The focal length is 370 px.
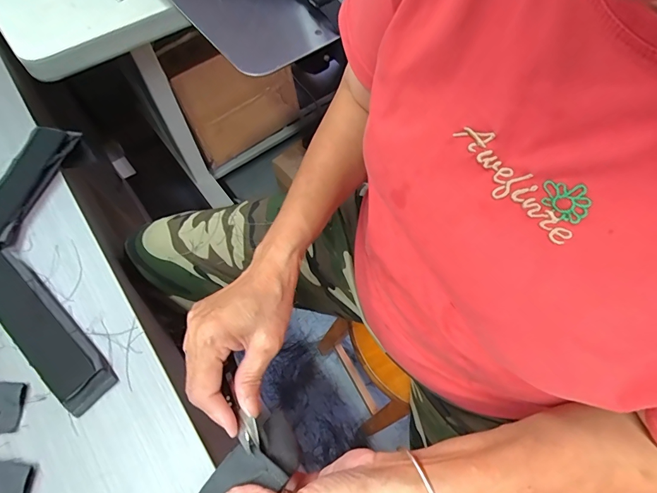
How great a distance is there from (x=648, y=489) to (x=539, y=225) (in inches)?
7.61

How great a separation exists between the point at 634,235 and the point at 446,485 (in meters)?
0.19

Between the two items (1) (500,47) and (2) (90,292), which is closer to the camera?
(1) (500,47)

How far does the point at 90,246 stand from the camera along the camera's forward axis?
1.414ft

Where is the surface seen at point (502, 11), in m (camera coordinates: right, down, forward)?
(0.087, -0.117, 0.186)

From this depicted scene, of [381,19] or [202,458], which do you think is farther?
[202,458]

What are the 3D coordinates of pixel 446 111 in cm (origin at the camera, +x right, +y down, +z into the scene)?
(7.2, -8.2, 22.5)

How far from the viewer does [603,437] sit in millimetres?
252

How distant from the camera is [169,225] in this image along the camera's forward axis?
47.4cm

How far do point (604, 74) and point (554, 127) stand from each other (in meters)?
0.03

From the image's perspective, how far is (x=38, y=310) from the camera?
1.242 ft

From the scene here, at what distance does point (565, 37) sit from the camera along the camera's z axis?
16.4cm

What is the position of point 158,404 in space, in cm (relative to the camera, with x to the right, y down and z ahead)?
(-16.4, 15.2, 35.8)

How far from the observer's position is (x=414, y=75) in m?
0.23

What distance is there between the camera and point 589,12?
15.4 centimetres

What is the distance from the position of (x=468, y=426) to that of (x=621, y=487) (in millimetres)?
153

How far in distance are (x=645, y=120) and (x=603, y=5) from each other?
0.05 metres

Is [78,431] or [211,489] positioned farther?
[78,431]

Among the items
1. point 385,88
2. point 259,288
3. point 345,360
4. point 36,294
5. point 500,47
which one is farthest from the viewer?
point 345,360

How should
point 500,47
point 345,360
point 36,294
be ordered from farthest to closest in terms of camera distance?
point 345,360 > point 36,294 > point 500,47

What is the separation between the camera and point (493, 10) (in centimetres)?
18.9

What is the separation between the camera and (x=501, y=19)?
0.19m

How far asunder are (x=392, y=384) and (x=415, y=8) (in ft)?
1.48
